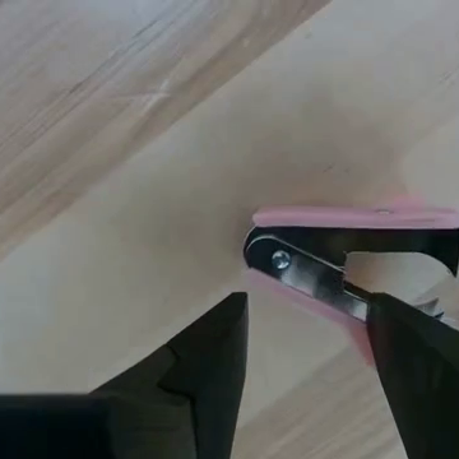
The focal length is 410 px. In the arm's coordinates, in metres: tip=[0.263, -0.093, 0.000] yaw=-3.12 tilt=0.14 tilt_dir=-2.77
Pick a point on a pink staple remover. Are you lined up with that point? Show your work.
Pink staple remover: pixel (304, 237)
Going straight down, the gripper lands at: (311, 302)
Offset right in the image ≈ -0.002 m
Offset up in the image ≈ 0.018 m
Image right, in the arm's axes = (cos(yaw), sin(yaw)) = (cos(-3.12), sin(-3.12)) = (-1.000, -0.022)
Image up, in the arm's axes = (-sin(yaw), cos(yaw)) = (0.022, -1.000)
Move = offset right × image right + offset up × image up = -0.002 × (-1.000, -0.022) + 0.018 × (0.022, -1.000) = (0.002, -0.018) m
New position = tip + move = (0.263, -0.093) + (0.002, -0.018) = (0.265, -0.111) m
Length of the move = √(0.002² + (-0.018)²) = 0.018 m
Lined up (within 0.02 m)? 0.018 < 0.02, so yes
